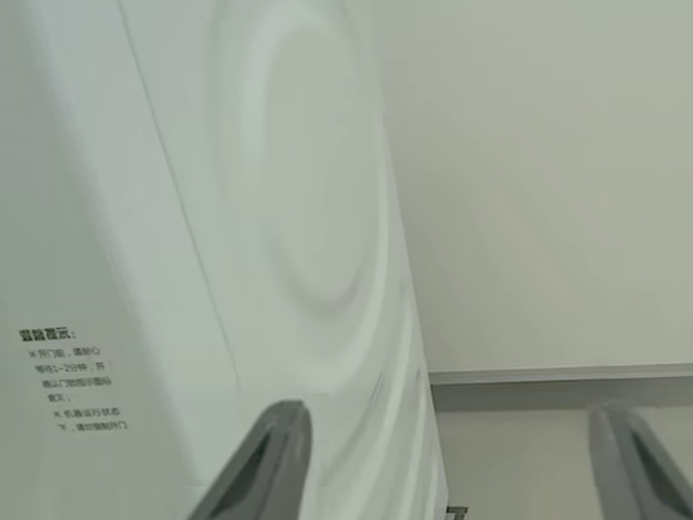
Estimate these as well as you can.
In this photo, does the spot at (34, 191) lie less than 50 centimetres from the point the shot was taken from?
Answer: yes
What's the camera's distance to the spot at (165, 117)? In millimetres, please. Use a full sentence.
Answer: The spot at (165, 117) appears at a camera distance of 306 millimetres.
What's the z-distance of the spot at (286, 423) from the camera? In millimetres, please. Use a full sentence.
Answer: Seen from the camera, the spot at (286, 423) lies at a depth of 104 millimetres.
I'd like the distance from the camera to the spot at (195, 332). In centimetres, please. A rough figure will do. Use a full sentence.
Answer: From the lens, the spot at (195, 332) is about 31 centimetres away.
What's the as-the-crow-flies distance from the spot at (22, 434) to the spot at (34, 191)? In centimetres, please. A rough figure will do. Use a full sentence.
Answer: The distance from the spot at (22, 434) to the spot at (34, 191) is 12 centimetres.
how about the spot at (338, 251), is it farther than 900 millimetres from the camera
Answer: no
